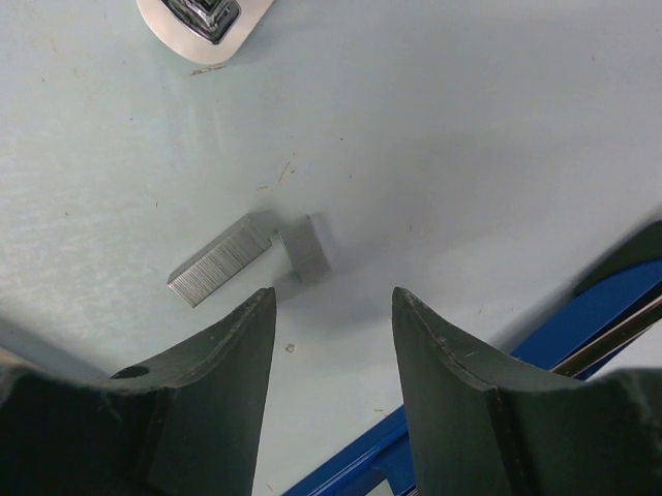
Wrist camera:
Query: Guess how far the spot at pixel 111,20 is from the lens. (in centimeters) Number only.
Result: 11.3
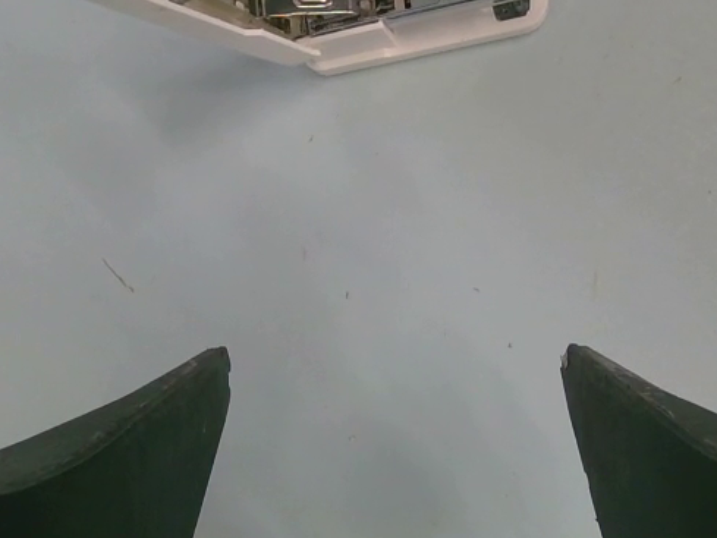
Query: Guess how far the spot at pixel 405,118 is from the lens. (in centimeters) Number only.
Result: 24.1
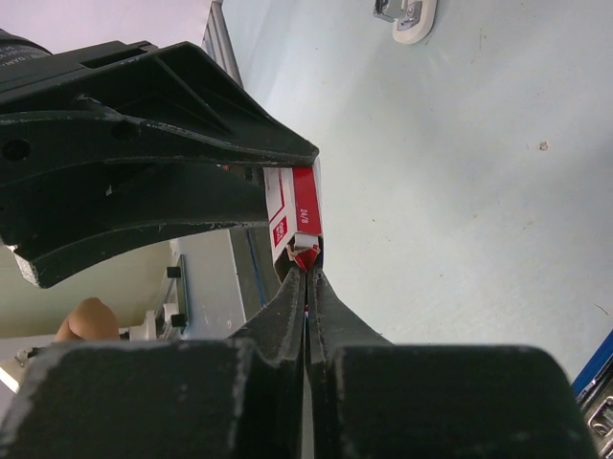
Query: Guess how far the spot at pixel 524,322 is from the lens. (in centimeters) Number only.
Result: 17.6
